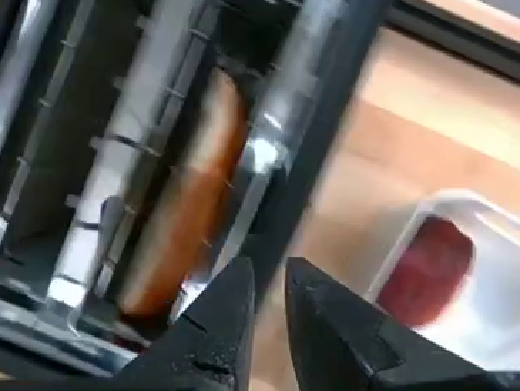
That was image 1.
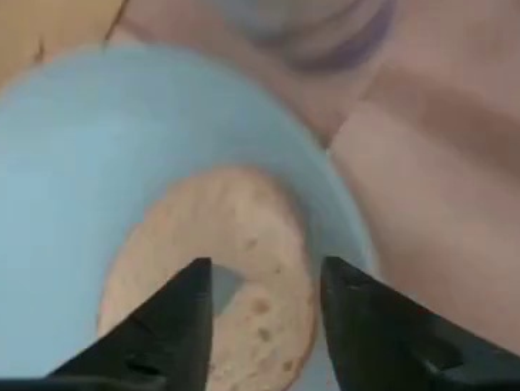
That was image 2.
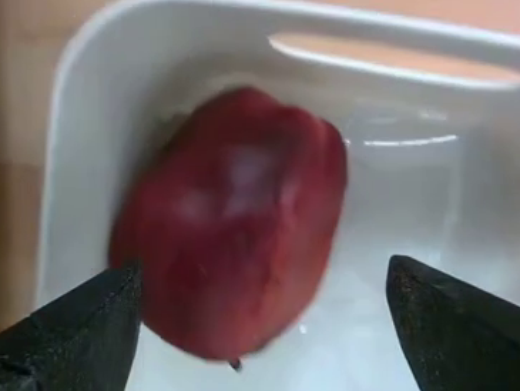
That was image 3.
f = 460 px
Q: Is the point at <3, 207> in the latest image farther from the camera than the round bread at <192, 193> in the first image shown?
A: Yes
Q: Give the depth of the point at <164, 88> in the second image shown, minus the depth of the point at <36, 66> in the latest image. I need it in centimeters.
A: 3.4 cm
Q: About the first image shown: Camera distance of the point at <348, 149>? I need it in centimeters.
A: About 34.6 cm
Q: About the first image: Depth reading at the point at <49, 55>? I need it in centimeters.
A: About 16.4 cm
